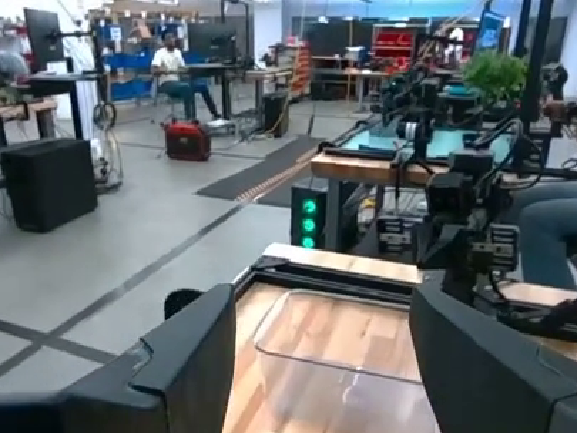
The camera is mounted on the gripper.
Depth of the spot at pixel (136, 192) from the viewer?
412.4 cm.
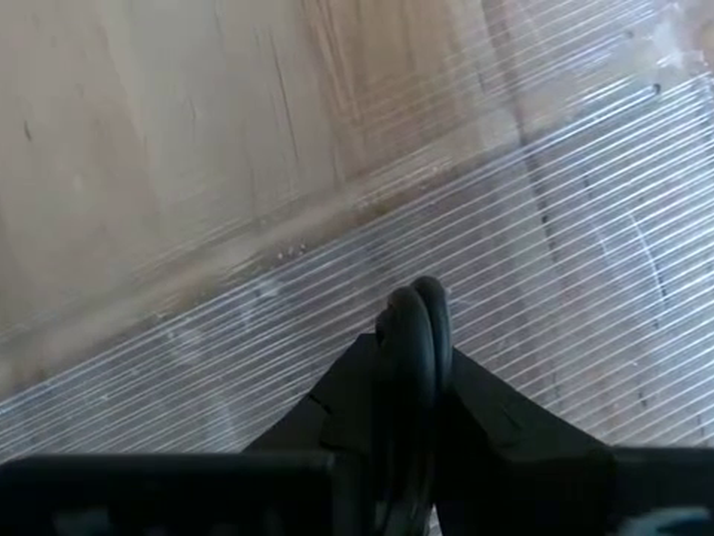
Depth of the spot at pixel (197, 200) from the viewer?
11.4 cm.
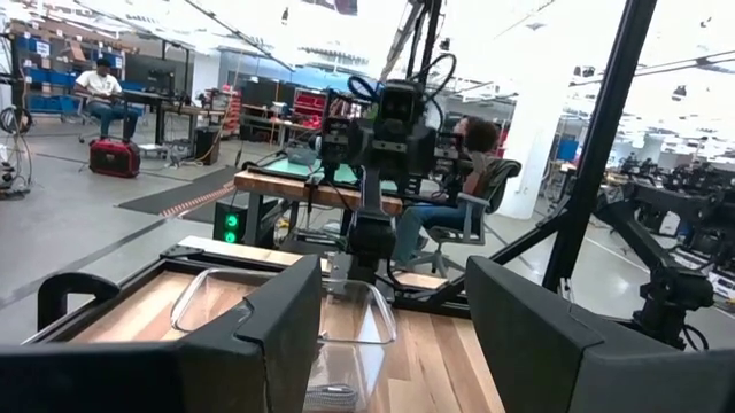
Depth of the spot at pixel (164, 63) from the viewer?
520.2 cm.
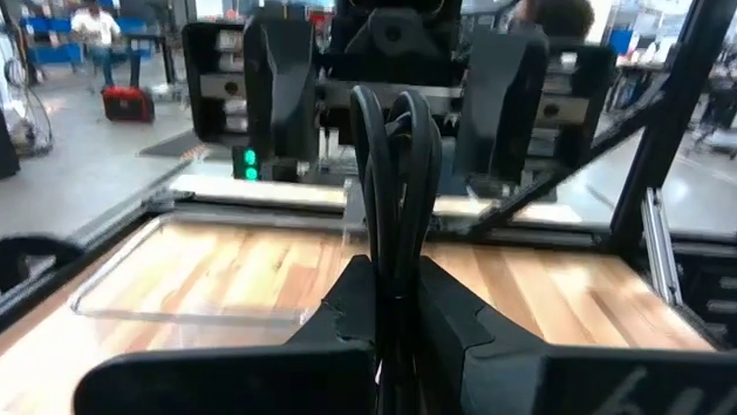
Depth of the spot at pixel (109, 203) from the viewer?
250.6 cm.
